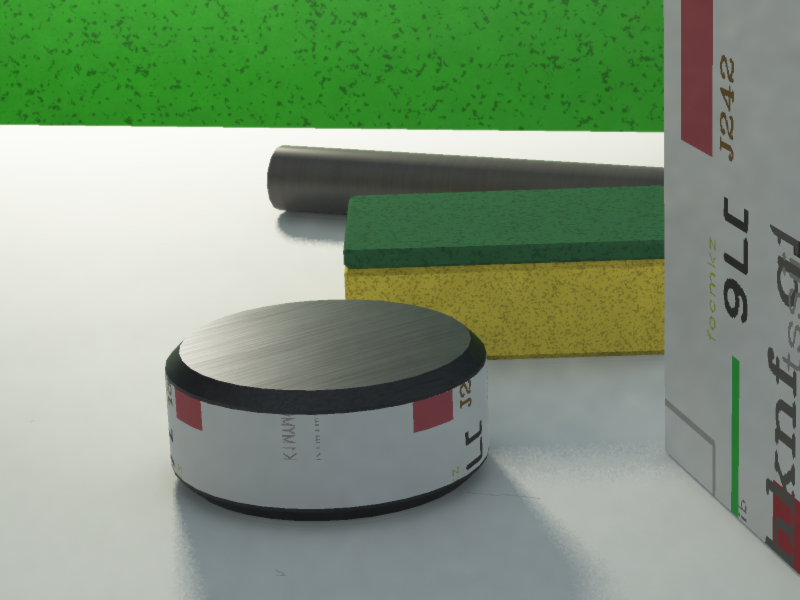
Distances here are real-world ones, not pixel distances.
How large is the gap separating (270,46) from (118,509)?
718mm

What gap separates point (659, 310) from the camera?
68.5 cm

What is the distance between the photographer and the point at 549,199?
0.730 m

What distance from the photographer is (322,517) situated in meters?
0.573

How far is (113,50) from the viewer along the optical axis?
51.14 inches

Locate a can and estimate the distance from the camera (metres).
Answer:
[327, 409], 0.562 metres

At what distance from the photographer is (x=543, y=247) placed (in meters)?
0.680

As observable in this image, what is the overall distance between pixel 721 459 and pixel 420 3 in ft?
2.345

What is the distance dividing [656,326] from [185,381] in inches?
6.64

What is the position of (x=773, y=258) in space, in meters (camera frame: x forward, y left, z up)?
(0.526, -0.086, 0.010)

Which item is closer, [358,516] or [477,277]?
[358,516]

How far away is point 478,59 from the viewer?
4.122 ft

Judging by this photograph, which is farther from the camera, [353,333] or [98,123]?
[98,123]

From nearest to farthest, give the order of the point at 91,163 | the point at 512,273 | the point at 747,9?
the point at 747,9 → the point at 512,273 → the point at 91,163

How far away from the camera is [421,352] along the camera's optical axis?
590mm

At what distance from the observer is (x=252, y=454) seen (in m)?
0.570

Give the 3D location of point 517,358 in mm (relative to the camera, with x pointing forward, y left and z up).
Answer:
(692, -36, -18)

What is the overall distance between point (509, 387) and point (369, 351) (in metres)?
0.086
